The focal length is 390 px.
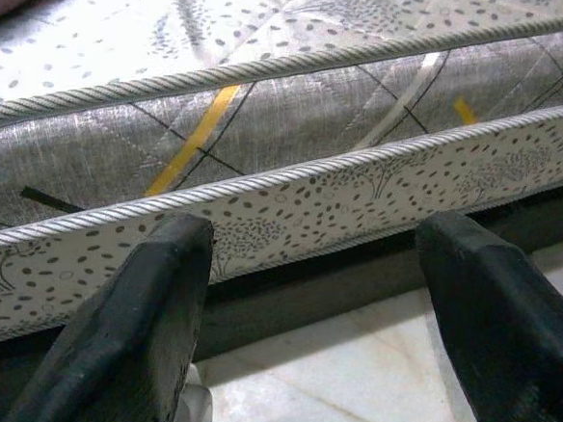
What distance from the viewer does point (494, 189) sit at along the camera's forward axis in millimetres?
413

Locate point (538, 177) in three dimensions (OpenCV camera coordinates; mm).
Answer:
(282, -37, 427)

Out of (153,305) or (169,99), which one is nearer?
(153,305)

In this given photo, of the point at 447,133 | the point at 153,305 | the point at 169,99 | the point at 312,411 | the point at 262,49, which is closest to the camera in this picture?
the point at 153,305

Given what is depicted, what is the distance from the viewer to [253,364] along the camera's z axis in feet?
1.80

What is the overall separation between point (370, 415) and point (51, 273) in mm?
446

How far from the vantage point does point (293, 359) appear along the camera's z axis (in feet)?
1.83

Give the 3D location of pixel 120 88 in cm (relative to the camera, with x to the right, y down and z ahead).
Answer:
(-9.3, -7.1, 22.6)

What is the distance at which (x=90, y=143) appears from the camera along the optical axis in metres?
0.22

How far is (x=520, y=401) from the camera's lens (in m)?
0.06

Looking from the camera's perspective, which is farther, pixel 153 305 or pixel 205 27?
pixel 205 27

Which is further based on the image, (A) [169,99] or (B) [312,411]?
(B) [312,411]

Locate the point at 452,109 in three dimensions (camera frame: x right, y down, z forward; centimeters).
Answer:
(13.1, -7.8, 29.6)

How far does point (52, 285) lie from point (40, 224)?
70 millimetres

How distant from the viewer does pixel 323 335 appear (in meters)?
0.58

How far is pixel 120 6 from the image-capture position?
0.28 metres

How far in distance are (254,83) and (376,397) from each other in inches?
18.70

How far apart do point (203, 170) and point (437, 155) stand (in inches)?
7.55

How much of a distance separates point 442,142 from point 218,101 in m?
0.18

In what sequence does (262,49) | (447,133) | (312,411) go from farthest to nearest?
(312,411) → (447,133) → (262,49)

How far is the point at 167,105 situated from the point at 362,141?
0.14m

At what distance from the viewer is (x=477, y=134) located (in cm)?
31.4

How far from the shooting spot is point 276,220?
12.51 inches
